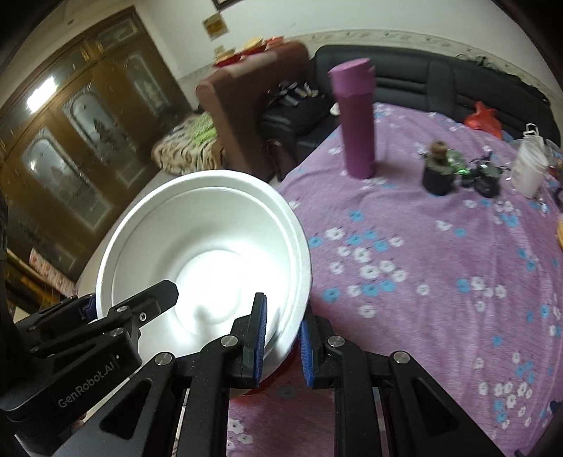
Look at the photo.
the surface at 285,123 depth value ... 112.9 centimeters
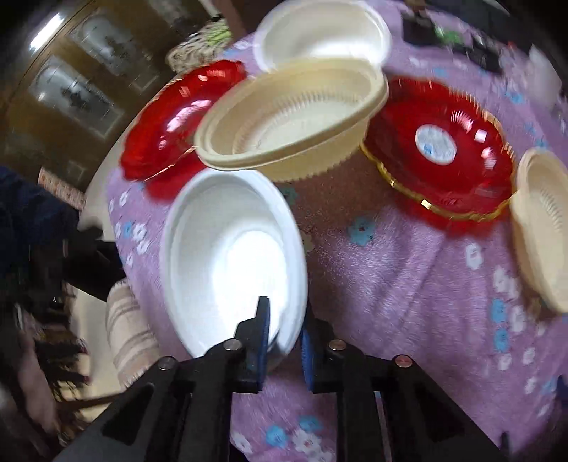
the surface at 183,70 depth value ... 162.5 centimeters
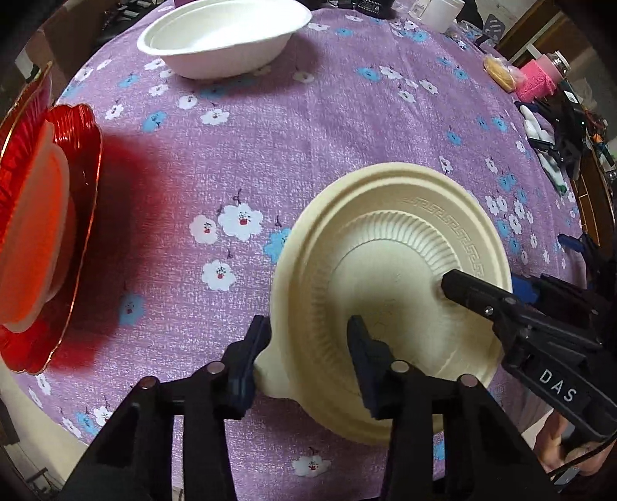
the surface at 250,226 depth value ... 13.6 centimeters
